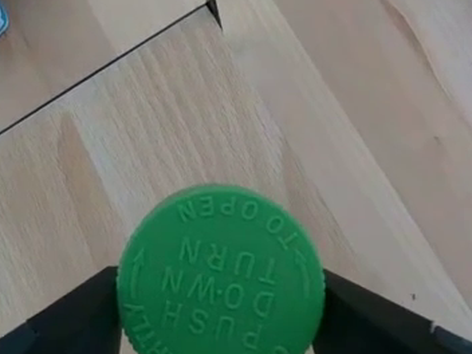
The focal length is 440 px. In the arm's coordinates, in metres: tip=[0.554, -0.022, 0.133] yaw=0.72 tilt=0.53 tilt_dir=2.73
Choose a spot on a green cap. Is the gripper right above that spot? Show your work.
Green cap: pixel (219, 290)
Spot straight below the gripper: (218, 286)
Error right in the image ≈ 0.003 m
Error up in the image ≈ 0.000 m
Image right, in the arm's axes = (cos(yaw), sin(yaw)) = (cos(0.72), sin(0.72)) = (0.752, 0.659)
Image up, in the arm's axes = (-sin(yaw), cos(yaw)) = (-0.659, 0.752)
Move = error right * image right + error up * image up = 0.003 * (0.752, 0.659) + 0.000 * (-0.659, 0.752) = (0.002, 0.002) m
Goal = tip + move = (0.554, -0.022) + (0.002, 0.002) = (0.556, -0.020) m
Distance to move = sqrt(0.002^2 + 0.002^2) = 0.003 m
Lined up (within 0.02 m)? 0.003 < 0.02, so yes
